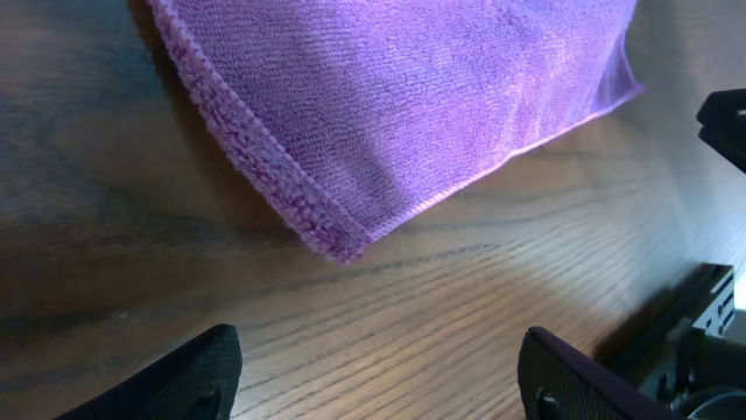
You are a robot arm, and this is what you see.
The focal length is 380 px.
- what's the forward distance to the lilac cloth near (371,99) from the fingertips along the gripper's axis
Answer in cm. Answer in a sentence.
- Projected onto the approach axis, the distance from the fingertips to the lilac cloth near (371,99) comes to 6.3 centimeters.
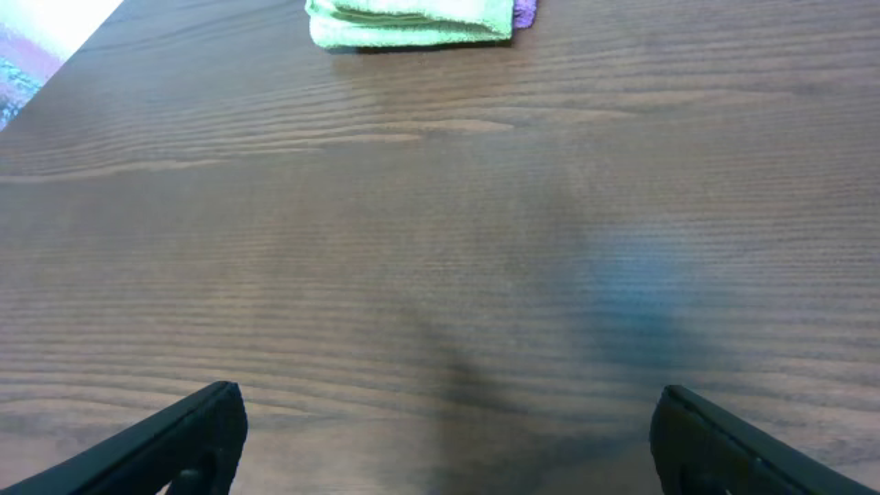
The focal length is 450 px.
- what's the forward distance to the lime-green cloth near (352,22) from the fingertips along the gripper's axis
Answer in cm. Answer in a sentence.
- Projected onto the approach axis, the distance from the fingertips to the lime-green cloth near (352,22) comes to 31.4 centimeters.
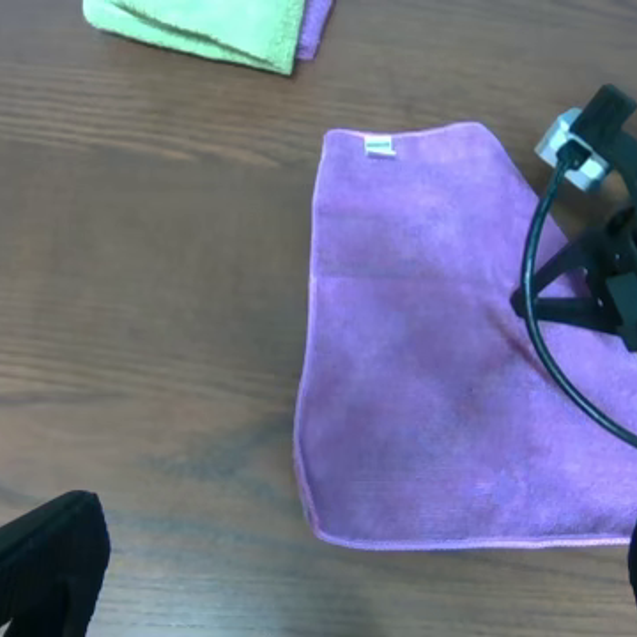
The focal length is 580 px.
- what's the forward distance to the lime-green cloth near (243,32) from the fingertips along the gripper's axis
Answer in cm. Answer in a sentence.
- Projected onto the approach axis, the distance from the fingertips to the lime-green cloth near (243,32) comes to 39.9 centimeters.
